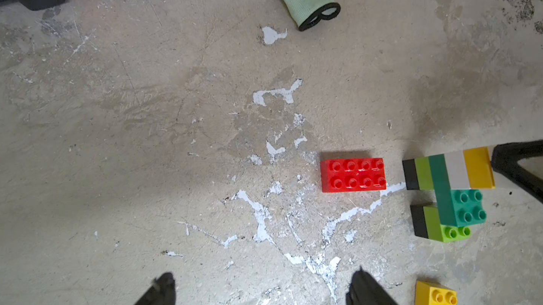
Which side of the loose red lego brick at (352, 174), left or right in the camera view, faces away from the loose yellow brick at (434, 303)? left
Seen from the camera, does reaching the loose red lego brick at (352, 174) from its right put the hand between the loose yellow brick at (434, 303) and the loose red lego brick at (352, 174)? yes
Using top-left origin pixel coordinates, which of the loose yellow brick at (434, 303) or the loose red lego brick at (352, 174) has the maximum vertical coordinate? the loose yellow brick
If y coordinates were measured upward from the bottom edge of the photo, which of the loose red lego brick at (352, 174) or the loose yellow brick at (434, 303) would have the smaller y? the loose yellow brick
